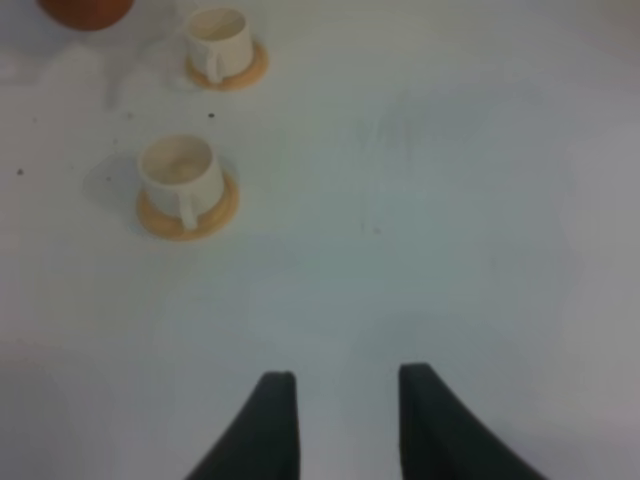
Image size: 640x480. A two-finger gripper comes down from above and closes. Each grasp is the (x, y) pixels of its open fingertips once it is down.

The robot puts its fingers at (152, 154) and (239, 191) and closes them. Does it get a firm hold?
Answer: Yes

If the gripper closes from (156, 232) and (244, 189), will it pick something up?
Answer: No

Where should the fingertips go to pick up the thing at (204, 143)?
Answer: [[132, 197], [234, 173]]

